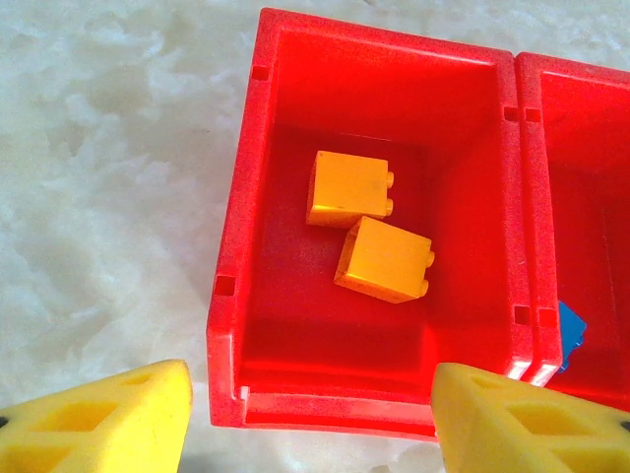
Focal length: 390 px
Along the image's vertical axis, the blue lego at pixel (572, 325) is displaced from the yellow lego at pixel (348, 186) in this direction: down.
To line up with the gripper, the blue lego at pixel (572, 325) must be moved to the left in this image.
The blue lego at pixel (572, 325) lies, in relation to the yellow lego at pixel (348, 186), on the right side of it in the image.
